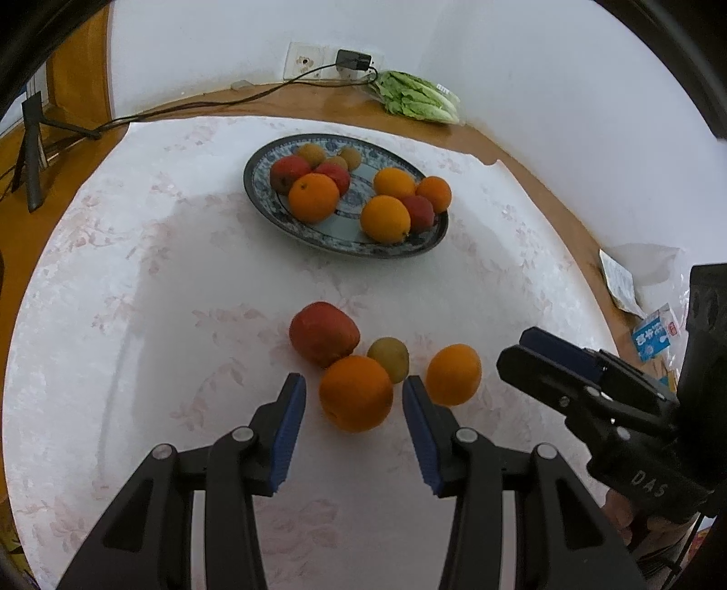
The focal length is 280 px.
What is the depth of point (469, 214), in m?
0.273
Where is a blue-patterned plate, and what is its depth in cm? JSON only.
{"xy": [336, 234], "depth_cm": 19.4}
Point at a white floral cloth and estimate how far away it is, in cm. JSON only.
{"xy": [165, 293], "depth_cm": 14.0}
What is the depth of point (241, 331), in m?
0.144
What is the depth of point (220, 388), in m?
0.125
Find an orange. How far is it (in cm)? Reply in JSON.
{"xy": [354, 390], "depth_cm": 11.4}
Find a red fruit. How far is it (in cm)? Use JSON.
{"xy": [289, 169], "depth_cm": 18.1}
